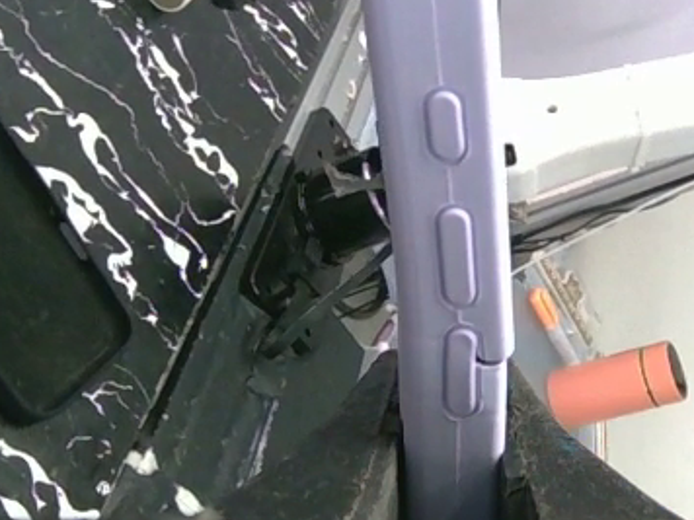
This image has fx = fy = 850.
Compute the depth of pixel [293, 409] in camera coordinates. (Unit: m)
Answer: 0.508 m
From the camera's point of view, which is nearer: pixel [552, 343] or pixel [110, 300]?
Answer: Pixel [110, 300]
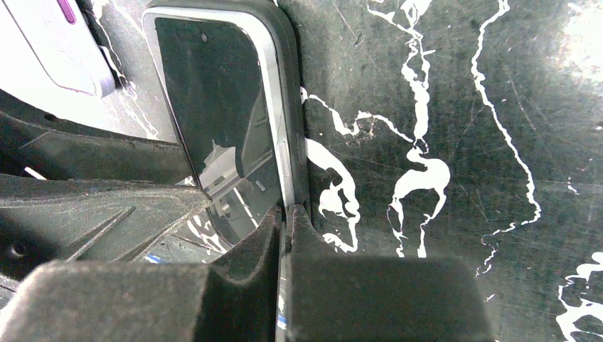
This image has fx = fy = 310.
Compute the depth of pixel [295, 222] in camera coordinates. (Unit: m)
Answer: 0.114 m
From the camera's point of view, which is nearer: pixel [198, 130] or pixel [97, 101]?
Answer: Pixel [198, 130]
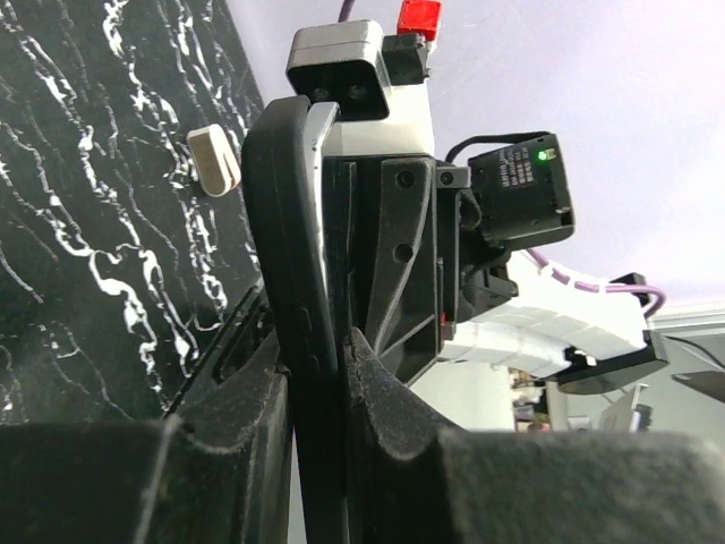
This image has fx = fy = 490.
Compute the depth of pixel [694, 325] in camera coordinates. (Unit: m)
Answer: 0.737 m
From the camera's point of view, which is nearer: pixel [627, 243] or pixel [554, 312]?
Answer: Pixel [554, 312]
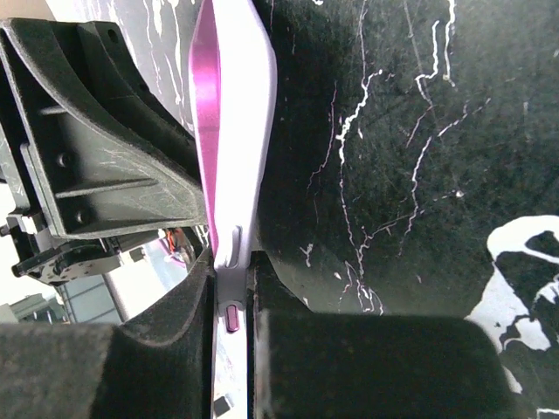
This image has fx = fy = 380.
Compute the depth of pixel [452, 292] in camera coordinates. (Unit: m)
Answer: 0.105 m
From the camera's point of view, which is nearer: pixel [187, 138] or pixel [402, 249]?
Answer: Pixel [402, 249]
